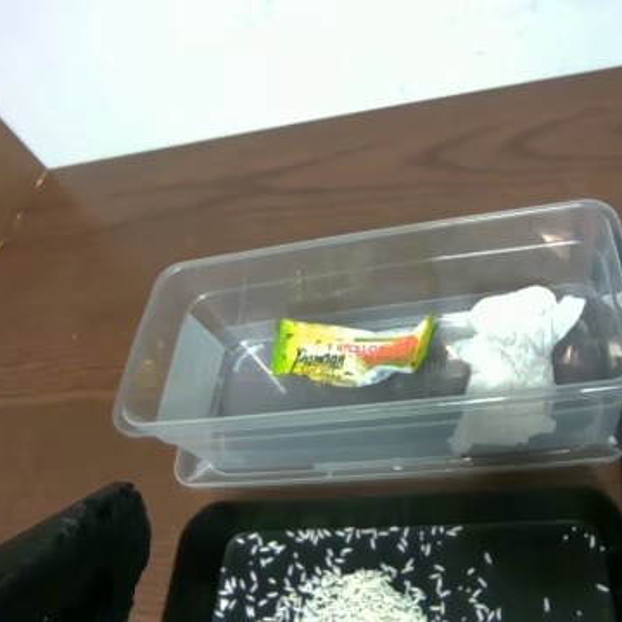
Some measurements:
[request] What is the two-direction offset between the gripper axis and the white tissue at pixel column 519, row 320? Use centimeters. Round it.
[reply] Move 9 centimeters to the right and 11 centimeters down.
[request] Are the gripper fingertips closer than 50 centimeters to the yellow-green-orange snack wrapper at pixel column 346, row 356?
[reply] Yes.
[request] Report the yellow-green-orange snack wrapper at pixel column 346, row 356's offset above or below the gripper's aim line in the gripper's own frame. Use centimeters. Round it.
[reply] It's 14 centimeters down in the gripper's frame.
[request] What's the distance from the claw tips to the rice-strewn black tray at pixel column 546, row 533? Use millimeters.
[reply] It's 282 millimeters.
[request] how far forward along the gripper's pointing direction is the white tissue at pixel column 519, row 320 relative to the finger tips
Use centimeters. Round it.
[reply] Estimated 28 centimeters.
